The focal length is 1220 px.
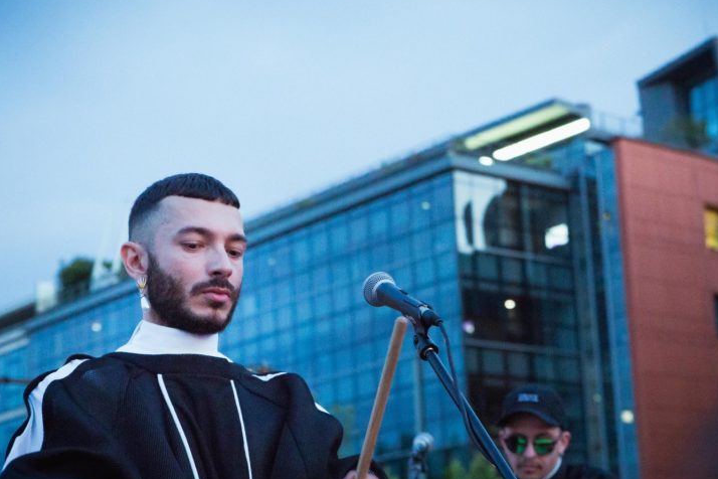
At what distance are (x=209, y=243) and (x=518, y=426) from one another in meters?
3.29

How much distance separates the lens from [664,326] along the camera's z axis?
127 feet

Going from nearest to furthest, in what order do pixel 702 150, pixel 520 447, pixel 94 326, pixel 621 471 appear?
pixel 520 447, pixel 621 471, pixel 702 150, pixel 94 326

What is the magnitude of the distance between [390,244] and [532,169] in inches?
209

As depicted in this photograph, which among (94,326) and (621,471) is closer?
(621,471)

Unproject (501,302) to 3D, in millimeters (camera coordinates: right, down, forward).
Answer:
(4505, 1990, 38493)

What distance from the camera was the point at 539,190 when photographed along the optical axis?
1593 inches

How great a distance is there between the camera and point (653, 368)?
37756mm

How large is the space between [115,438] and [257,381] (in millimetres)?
586

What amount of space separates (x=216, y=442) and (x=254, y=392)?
259 millimetres

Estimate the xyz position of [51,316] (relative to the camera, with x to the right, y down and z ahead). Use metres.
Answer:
(-13.78, 3.45, 54.68)

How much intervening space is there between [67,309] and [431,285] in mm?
21594

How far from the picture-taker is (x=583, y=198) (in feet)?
132

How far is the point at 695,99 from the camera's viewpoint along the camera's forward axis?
55.9 m

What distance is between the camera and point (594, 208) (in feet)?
131

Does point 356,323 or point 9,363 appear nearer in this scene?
point 356,323

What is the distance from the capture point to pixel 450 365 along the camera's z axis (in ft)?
11.6

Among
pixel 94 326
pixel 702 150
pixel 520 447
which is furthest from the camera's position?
pixel 94 326

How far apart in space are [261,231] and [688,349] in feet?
51.6

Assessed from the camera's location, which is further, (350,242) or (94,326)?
(94,326)

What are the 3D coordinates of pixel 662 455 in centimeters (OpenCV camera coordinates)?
(31, 22, 122)

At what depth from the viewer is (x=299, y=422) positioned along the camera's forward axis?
3394 mm

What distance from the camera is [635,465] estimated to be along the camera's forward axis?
119 feet
